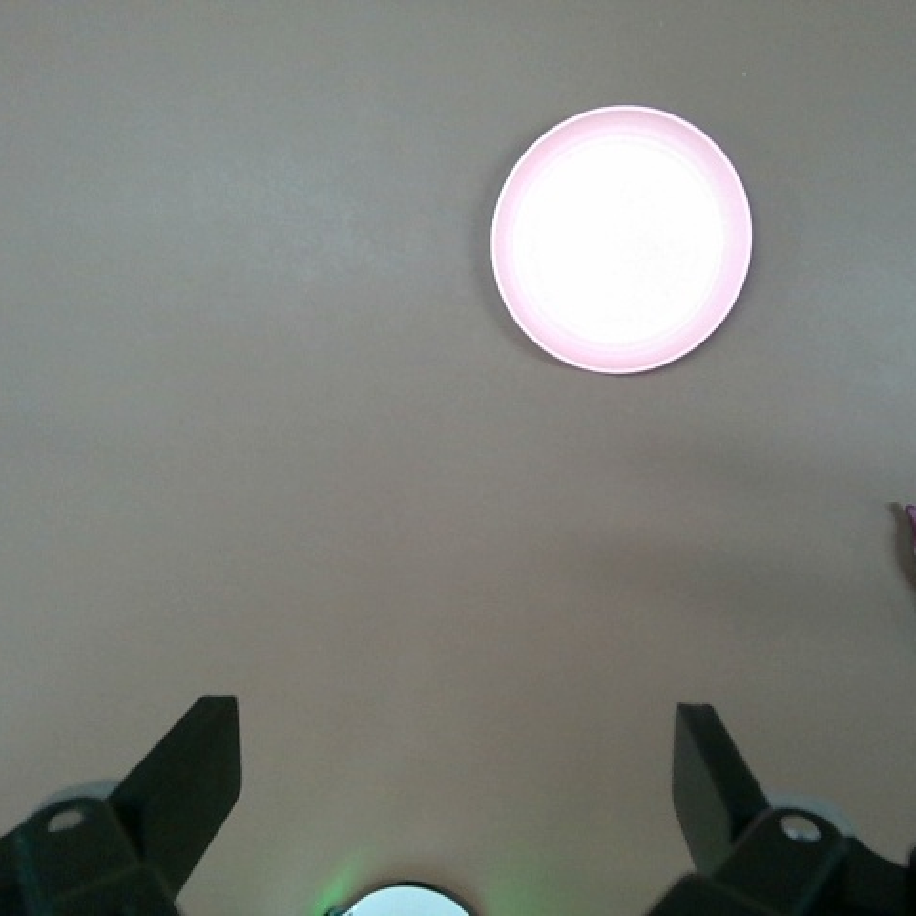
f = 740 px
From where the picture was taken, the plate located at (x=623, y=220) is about 58 cm away.
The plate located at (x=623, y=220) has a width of 20 cm.
